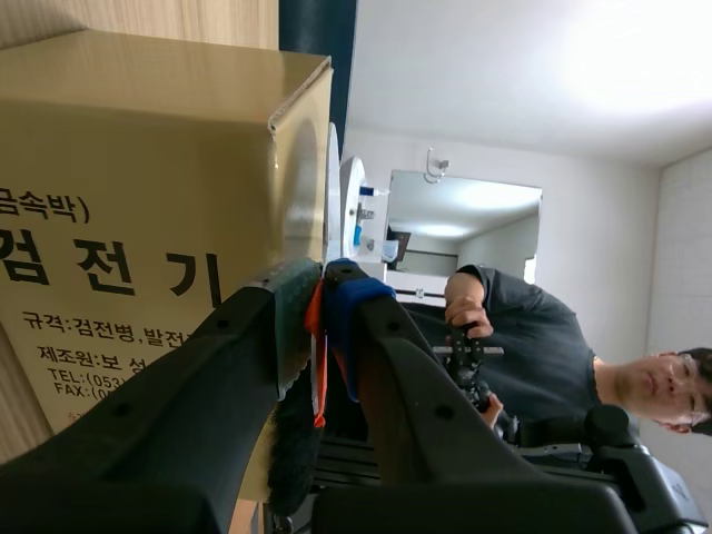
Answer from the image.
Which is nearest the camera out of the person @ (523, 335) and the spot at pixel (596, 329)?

the person @ (523, 335)

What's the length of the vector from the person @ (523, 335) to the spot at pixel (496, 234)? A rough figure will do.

2.1 m

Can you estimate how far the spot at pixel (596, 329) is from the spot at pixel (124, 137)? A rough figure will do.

2.7 m

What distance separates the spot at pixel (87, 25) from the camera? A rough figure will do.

0.2 m

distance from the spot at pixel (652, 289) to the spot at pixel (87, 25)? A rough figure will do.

2.8 m

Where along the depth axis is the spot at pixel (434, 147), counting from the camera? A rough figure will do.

2.6 m

